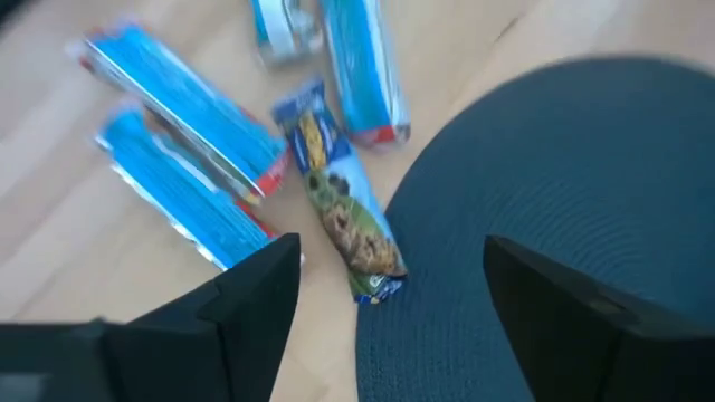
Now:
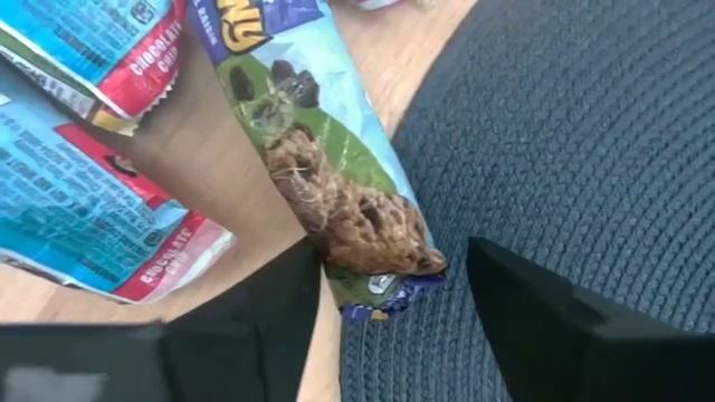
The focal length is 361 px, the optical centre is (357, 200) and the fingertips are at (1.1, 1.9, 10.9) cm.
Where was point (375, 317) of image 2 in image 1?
[373, 302]
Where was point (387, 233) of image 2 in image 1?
[378, 253]
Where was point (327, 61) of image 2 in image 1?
[354, 174]
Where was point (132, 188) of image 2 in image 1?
[262, 229]
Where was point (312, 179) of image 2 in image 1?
[344, 227]
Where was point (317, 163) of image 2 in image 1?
[347, 220]
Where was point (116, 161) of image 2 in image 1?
[255, 216]
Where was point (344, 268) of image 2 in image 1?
[358, 271]
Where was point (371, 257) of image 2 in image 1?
[371, 265]
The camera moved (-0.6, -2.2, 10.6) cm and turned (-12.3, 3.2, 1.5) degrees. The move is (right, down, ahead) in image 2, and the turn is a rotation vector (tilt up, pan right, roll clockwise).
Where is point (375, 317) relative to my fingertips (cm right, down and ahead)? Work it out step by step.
Match in image 1: (373, 302)
Lens distortion: small
Corrected for the turn = (373, 302) rotated by (12.3, -3.2, -1.5) degrees = (354, 222)
Shift in y = 222 - 317 = -95 px
Pixels from centre = 222 - 200 = 22 px
Depth = (focal length * move down - pixels from centre * move ahead) / shift = (361 * (-2.2) - 22 * 10.6) / (-95) = (-794.2 - 233.2) / (-95) = -1027.4 / (-95) = 10.8 cm
Right of the camera = (x - centre x) * depth / focal length = (375 - 357) * 10.8 / 361 = 0.5 cm
Down from the camera = (y - centre y) * depth / focal length = (317 - 200) * 10.8 / 361 = 3.5 cm
From the fingertips = (right, down, depth) - fingertips = (0.5, 3.5, 10.8) - (1.1, 1.9, 10.9) = (-0.6, 1.6, -0.1) cm
Between the fingers? maybe
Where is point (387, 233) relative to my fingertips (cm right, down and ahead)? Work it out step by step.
Match in image 1: (378, 253)
Lens distortion: small
Corrected for the turn = (378, 253) rotated by (12.3, -3.2, -1.5) degrees = (358, 175)
Shift in y = 175 - 233 = -58 px
Pixels from centre = 175 - 200 = -25 px
Depth = (focal length * move down - pixels from centre * move ahead) / shift = (361 * (-2.2) - (-25) * 10.6) / (-58) = (-794.2 - (-265)) / (-58) = -529.2 / (-58) = 9.1 cm
Right of the camera = (x - centre x) * depth / focal length = (387 - 357) * 9.1 / 361 = 0.8 cm
Down from the camera = (y - centre y) * depth / focal length = (233 - 200) * 9.1 / 361 = 0.8 cm
From the fingertips = (right, down, depth) - fingertips = (0.8, 0.8, 9.1) - (1.1, 1.9, 10.9) = (-0.3, -1.1, -1.8) cm
Between the fingers? maybe
